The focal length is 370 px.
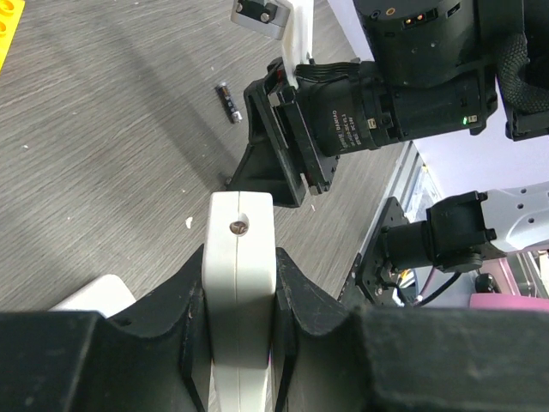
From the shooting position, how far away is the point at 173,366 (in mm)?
67

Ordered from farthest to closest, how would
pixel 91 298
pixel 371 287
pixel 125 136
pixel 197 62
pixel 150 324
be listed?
pixel 371 287, pixel 197 62, pixel 125 136, pixel 91 298, pixel 150 324

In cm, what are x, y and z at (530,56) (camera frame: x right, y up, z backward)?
(14.4, 8.4, -21.9)

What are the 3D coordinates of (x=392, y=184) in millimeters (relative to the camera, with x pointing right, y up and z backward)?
(198, 35, -642)

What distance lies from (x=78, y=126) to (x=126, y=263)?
0.345 ft

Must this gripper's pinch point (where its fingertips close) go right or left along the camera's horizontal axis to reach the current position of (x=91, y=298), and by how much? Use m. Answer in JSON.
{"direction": "left", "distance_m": 0.098}

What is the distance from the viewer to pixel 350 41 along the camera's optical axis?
2.209ft

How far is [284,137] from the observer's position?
10.70 inches

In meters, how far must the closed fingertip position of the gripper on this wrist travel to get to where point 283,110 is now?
0.143

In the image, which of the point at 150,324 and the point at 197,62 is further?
the point at 197,62

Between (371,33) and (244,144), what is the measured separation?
0.680 feet

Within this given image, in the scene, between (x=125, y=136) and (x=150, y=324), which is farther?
(x=125, y=136)

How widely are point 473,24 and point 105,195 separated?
249 millimetres

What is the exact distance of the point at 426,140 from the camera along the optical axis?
0.759m

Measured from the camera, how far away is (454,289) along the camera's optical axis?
0.722 metres

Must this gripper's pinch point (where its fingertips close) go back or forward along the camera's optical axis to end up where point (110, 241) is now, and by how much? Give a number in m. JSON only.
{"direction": "forward", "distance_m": 0.105}

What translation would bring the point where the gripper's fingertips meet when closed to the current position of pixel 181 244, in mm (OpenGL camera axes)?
(-61, -12, -149)

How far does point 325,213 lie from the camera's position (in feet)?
1.537

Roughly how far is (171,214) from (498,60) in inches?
9.48

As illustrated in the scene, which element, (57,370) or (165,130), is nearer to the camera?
(57,370)

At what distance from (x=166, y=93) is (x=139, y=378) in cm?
31.3

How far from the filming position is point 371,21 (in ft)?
0.621

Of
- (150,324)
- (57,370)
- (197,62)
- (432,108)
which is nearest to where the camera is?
(57,370)

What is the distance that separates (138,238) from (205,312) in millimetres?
187

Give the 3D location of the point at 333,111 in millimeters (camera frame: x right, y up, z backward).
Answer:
(40, 66, -262)

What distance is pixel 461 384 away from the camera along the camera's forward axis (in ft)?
0.105

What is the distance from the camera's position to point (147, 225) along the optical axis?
0.279 metres
